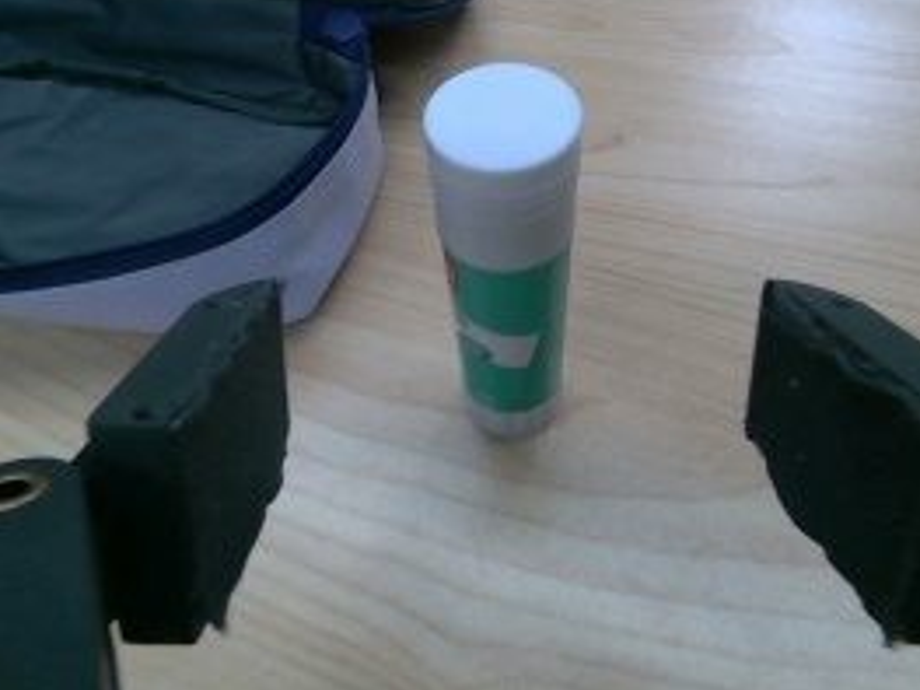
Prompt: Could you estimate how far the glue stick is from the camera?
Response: 13.3 cm

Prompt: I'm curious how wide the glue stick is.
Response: 2.3 cm

